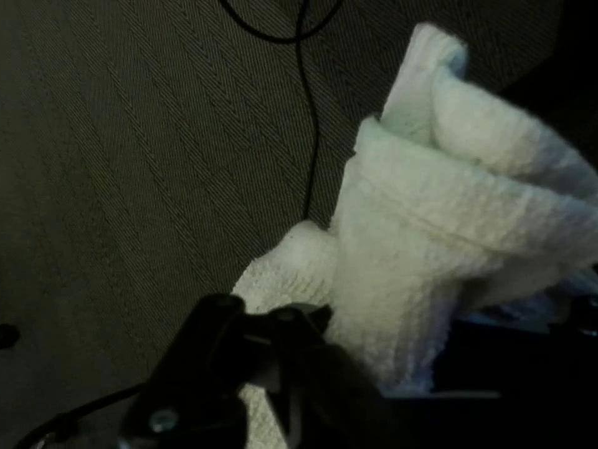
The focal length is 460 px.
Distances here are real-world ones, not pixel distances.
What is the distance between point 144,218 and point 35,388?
0.729 meters

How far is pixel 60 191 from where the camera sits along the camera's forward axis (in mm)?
1452

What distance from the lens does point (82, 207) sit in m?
1.403

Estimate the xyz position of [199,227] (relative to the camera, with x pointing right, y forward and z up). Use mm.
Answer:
(-260, 1191, -9)

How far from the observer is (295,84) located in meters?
1.076

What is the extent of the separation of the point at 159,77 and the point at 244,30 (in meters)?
0.293

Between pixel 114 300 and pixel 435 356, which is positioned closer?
pixel 435 356

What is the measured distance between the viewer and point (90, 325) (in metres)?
1.370

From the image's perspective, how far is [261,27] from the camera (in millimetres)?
1111

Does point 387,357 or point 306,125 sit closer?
point 387,357

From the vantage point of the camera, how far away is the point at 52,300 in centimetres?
145.4

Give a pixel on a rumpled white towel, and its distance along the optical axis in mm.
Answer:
(414,237), 113 mm

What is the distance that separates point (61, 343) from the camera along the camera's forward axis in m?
1.429

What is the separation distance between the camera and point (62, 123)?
1.455m

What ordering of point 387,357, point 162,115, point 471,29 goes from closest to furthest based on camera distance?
point 387,357 < point 471,29 < point 162,115

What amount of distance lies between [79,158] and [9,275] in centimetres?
51.5

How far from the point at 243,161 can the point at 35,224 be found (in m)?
0.839

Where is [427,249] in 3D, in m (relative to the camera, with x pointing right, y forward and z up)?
(0.031, 0.112, -0.006)
